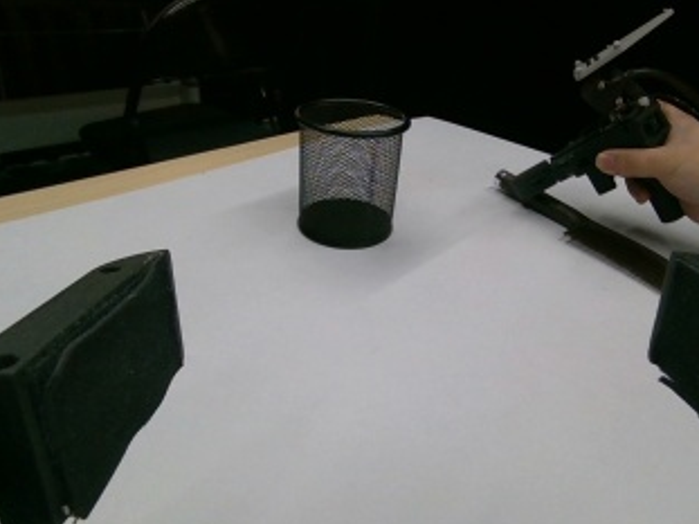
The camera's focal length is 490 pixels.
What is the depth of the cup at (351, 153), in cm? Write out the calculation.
True size ≈ 12.7 cm
Edge pixels: (351, 100), (351, 248)
Size in the image = 248 − 100 = 148 px
Depth = focal length × true size / size in the image = 490 × 12.7 / 148 = 42.0 cm
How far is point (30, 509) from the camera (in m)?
0.061
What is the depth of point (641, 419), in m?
0.276
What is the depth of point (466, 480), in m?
0.233
